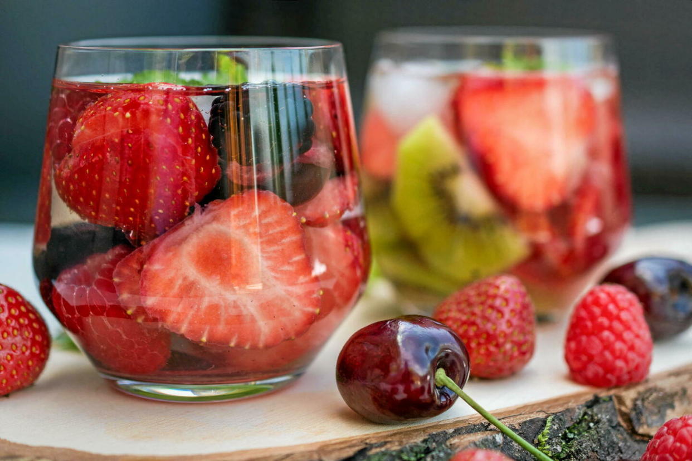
line length the whole strawberry located at <139, 161> to the clear glass tumbler located at <199, 211>: 0.7 inches
d(the kiwi slice located at <449, 209>, the strawberry half located at <234, 274>): 3.9 inches
the clear glass tumbler located at <199, 211> compared to the point at <414, 163>, nearer: the clear glass tumbler located at <199, 211>
camera distance the kiwi slice located at <449, 209> minus the dark cherry located at <400, 369>: 3.3 inches
camera range to the whole strawberry located at <139, 161>: 10.7 inches
the point at <395, 161> to the point at <205, 328> depth separation: 3.6 inches
